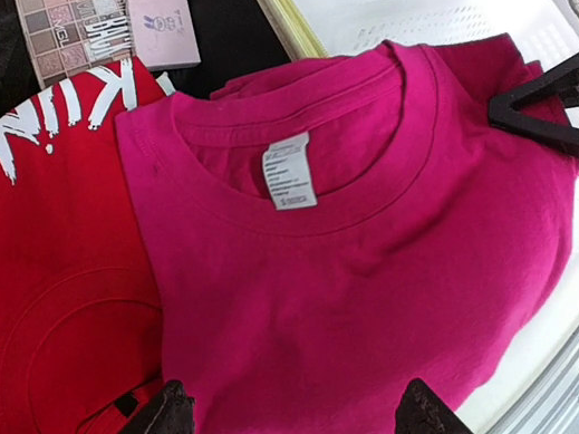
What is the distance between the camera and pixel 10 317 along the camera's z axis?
180 mm

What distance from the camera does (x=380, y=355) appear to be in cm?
16.9

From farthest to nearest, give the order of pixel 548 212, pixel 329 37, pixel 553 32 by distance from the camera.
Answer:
pixel 553 32
pixel 329 37
pixel 548 212

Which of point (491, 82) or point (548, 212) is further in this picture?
point (491, 82)

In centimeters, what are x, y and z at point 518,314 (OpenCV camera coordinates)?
(11.1, 4.8, 15.9)

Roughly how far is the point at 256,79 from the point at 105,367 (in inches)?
7.46

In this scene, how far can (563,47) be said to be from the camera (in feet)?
1.54

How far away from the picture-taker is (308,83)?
0.19 m

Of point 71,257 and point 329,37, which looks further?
point 329,37

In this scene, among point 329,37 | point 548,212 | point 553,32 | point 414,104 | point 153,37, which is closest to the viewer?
point 548,212

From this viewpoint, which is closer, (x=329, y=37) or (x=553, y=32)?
(x=329, y=37)

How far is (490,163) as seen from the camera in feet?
0.59

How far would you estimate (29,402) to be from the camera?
7.03 inches

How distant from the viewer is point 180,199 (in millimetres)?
210

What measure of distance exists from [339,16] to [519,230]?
289 mm

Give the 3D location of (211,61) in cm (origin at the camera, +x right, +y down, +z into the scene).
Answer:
(-5.8, -11.4, 26.3)

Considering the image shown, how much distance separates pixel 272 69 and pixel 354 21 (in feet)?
0.68

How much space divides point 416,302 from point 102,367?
0.18m

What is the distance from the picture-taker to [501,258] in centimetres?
16.2

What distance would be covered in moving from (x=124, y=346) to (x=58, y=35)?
222 millimetres

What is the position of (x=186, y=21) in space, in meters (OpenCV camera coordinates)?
(-0.081, -0.151, 0.264)

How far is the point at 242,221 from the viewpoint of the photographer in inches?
7.93

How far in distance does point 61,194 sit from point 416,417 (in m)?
0.22
